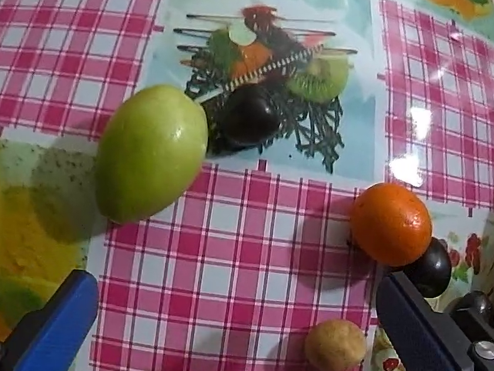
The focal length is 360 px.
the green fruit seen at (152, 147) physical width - 37 millimeters
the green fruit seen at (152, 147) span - 52 millimeters
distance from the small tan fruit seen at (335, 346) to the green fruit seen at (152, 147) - 102 millimeters
